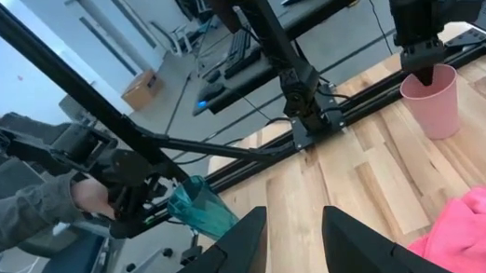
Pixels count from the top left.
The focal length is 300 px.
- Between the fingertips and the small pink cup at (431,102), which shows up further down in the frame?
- The fingertips.
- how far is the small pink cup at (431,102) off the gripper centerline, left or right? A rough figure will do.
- Right by 24 cm.
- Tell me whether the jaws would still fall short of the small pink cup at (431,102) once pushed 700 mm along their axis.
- No.
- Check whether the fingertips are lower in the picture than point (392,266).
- No.
